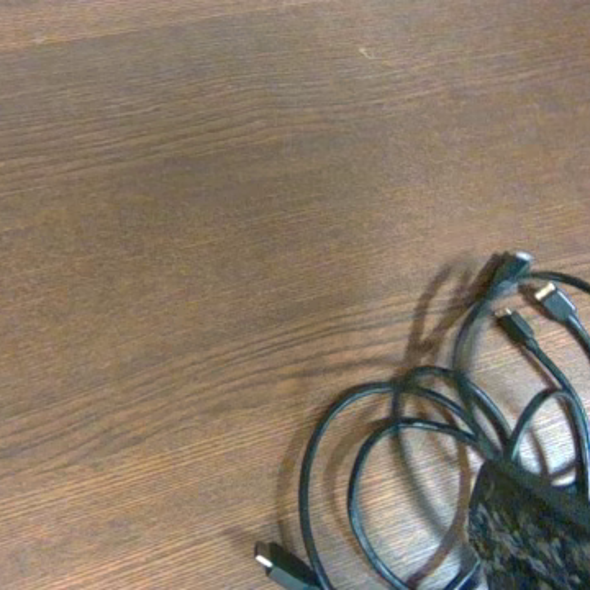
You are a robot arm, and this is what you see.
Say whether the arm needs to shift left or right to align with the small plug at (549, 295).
Right

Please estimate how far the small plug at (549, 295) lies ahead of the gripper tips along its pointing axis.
0.255 metres

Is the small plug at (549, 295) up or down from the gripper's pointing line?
Down

